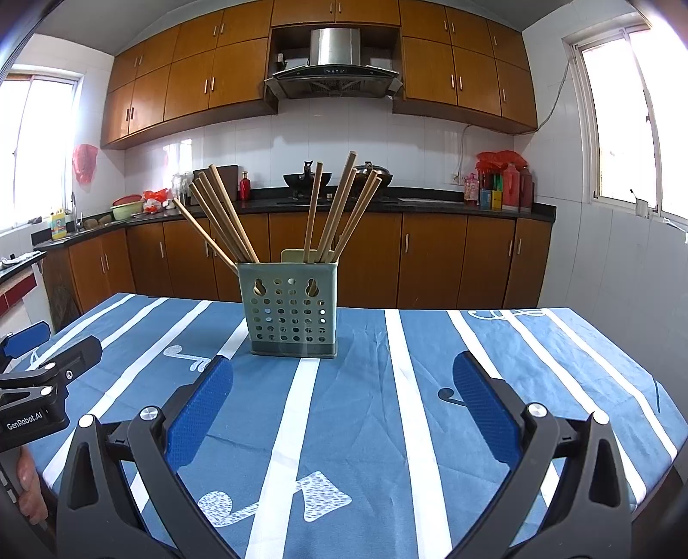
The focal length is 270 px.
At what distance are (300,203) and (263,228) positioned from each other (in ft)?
0.851

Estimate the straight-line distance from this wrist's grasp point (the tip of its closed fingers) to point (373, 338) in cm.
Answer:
30.8

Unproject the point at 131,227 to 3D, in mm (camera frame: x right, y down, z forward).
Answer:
(-1519, -371, 1424)

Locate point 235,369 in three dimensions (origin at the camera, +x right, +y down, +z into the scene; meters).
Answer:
(-0.152, 0.127, 0.337)

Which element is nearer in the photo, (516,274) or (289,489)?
(289,489)

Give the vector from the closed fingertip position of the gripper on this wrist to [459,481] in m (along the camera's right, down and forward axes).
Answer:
(0.106, 0.151, 0.047)

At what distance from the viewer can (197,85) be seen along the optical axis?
129.4cm

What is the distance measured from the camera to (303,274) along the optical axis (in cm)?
33.0

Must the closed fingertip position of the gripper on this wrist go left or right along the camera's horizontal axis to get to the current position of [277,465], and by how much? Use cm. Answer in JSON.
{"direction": "left", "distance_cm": 6.4}

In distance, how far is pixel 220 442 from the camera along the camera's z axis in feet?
0.711

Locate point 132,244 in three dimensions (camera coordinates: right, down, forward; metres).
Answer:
(-1.536, -0.255, 1.467)

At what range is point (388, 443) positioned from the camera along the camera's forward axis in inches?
9.13

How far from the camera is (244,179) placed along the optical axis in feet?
5.989

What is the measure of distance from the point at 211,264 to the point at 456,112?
200.1 cm

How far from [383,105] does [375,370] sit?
6.682 ft

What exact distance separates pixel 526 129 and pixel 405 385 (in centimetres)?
224.1

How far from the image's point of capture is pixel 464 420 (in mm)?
252

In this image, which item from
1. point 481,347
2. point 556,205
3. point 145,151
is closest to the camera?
point 481,347

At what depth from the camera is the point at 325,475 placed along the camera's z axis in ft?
0.639

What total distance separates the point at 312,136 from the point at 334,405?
1.974 meters

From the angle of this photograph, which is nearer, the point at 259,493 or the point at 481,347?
the point at 259,493

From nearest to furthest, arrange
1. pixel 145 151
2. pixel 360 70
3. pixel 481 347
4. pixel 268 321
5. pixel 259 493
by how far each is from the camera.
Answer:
1. pixel 259 493
2. pixel 268 321
3. pixel 481 347
4. pixel 360 70
5. pixel 145 151

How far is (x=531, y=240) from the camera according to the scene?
1492 mm

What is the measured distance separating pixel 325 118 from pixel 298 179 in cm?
66.5

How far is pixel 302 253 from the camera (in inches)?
15.13

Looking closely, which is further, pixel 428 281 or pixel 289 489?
pixel 428 281

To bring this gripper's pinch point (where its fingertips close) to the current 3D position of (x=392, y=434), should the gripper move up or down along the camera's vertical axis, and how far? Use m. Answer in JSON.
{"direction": "down", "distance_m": 0.127}
